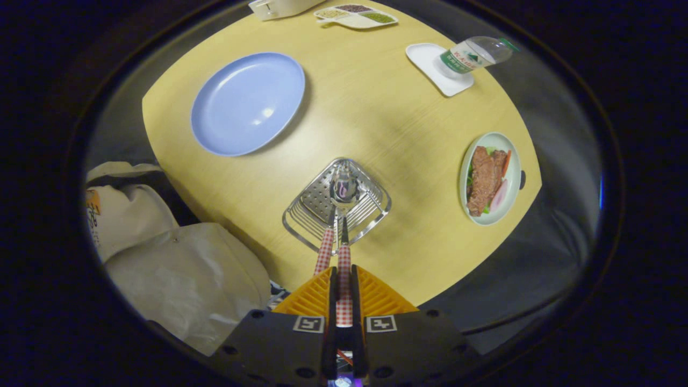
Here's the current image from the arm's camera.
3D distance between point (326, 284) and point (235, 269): 0.190 m
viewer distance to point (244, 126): 0.219 m
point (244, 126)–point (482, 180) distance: 0.402 m
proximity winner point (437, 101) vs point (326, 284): Point (326, 284)
